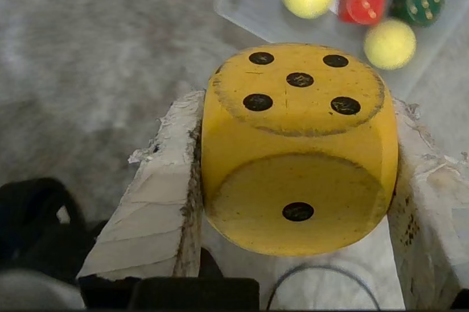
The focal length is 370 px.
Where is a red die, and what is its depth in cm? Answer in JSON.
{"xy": [361, 6], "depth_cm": 45.7}
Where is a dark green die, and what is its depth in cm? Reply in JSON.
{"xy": [419, 0], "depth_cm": 45.8}
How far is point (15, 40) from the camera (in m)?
0.502
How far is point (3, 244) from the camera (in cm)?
38.0
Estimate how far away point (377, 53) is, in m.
0.478
